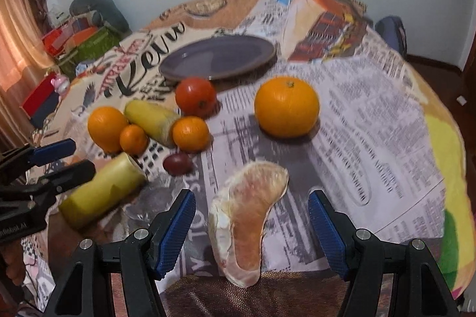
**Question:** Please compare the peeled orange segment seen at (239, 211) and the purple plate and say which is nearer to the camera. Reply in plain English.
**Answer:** Of the two, the peeled orange segment seen at (239, 211) and the purple plate, the one nearest the camera is the peeled orange segment.

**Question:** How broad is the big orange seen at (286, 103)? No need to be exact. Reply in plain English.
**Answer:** The real-world width of the big orange seen at (286, 103) is close to 6 cm.

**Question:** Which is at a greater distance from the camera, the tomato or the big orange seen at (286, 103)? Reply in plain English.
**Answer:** Of the tomato and the big orange seen at (286, 103), the more remote from the camera is the tomato.

